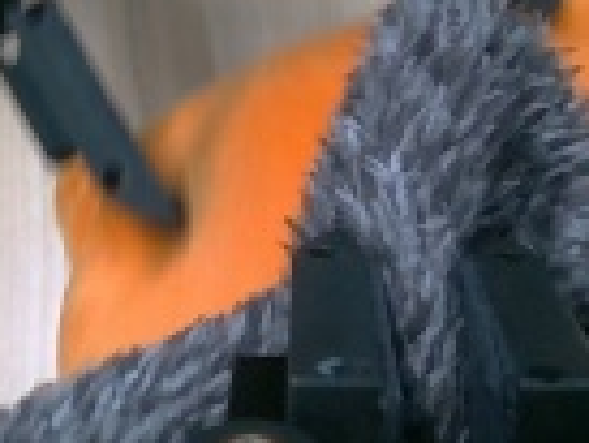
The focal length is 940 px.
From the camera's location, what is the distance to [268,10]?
0.283m

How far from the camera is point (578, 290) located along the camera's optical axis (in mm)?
94

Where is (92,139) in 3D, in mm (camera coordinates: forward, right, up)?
(141, -30, 12)

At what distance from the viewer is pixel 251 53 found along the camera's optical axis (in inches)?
10.78

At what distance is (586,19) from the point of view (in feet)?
0.522

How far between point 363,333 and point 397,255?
0.050 ft

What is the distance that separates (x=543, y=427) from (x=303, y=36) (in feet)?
0.717

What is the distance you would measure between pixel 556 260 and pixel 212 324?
0.036m

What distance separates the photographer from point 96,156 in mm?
140

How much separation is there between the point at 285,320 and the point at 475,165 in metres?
0.024

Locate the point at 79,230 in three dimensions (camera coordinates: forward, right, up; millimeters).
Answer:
(149, -34, -1)

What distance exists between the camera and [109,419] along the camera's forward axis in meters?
0.092

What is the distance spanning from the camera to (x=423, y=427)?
0.084 meters

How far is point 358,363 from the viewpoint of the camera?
7.2 cm

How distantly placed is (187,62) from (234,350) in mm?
192

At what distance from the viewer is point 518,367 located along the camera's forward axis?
7.1 centimetres

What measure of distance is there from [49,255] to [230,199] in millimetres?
123

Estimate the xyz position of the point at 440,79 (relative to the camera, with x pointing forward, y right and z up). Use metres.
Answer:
(0.095, 0.015, 0.014)
